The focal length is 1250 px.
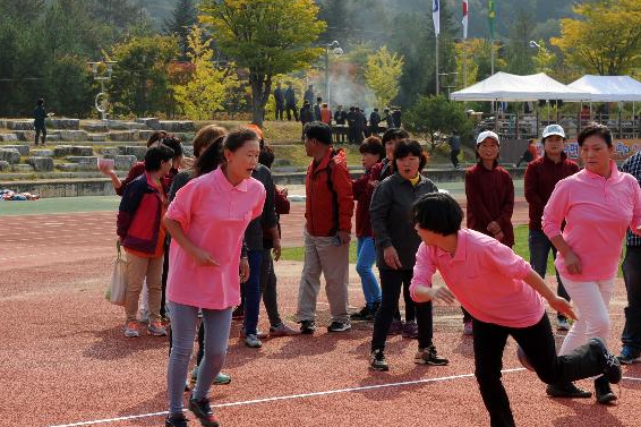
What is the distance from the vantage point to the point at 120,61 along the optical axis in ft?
189

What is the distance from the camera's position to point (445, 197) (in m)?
6.27

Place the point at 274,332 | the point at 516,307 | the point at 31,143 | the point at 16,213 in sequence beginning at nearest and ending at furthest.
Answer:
1. the point at 516,307
2. the point at 274,332
3. the point at 16,213
4. the point at 31,143

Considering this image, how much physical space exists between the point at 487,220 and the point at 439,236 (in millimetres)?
4518

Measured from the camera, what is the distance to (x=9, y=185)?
110 feet

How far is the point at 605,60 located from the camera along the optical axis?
220 ft

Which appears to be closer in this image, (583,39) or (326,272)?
(326,272)

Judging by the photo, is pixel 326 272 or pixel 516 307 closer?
pixel 516 307

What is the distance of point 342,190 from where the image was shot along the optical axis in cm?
1067

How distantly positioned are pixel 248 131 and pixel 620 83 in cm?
4460

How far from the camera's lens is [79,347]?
10.1 metres

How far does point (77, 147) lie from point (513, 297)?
3650cm

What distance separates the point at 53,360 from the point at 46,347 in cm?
69

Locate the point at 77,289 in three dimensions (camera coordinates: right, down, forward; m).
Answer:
(-2.71, 0.85, 13.93)

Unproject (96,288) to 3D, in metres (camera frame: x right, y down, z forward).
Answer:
(-2.51, 0.84, 13.99)

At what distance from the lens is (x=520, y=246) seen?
18.6 m

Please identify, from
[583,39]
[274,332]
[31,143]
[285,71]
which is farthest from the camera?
[583,39]

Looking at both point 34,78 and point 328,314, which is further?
point 34,78

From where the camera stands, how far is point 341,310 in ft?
35.7

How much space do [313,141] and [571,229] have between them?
3050 millimetres

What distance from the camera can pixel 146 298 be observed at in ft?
35.9

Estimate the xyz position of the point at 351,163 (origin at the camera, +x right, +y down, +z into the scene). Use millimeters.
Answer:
(1194, -1913, 48131)

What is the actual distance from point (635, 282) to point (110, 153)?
114 feet
